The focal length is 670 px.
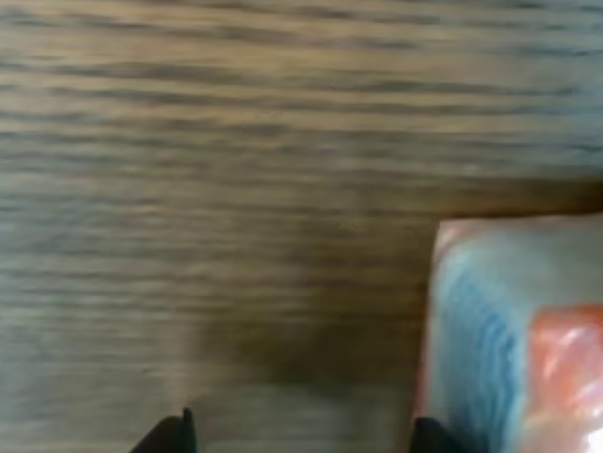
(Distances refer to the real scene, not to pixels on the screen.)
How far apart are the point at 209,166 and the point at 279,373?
3.3cm

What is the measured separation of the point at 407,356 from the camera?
0.100m

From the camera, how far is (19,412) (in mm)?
96

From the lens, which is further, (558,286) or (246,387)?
(246,387)

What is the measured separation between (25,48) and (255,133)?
0.092 ft

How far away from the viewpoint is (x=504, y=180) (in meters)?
0.090

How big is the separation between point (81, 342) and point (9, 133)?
30 mm

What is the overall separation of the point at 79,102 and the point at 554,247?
60mm

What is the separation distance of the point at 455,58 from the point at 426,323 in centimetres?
3.7

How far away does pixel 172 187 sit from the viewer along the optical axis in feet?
0.277

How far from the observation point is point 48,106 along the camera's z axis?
0.078 meters

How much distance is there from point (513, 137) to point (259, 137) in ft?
0.109

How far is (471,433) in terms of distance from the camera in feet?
0.267

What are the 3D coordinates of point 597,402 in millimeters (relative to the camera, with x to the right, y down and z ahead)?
(31, 19, 71)

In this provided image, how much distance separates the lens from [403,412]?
0.105 meters

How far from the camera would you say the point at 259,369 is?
0.098 metres

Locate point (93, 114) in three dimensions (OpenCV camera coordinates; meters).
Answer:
(-0.025, -0.013, 0.079)

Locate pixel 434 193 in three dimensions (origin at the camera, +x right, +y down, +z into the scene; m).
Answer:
(0.018, -0.004, 0.089)

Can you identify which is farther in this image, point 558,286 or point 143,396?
point 143,396

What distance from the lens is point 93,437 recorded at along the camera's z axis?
0.099 m
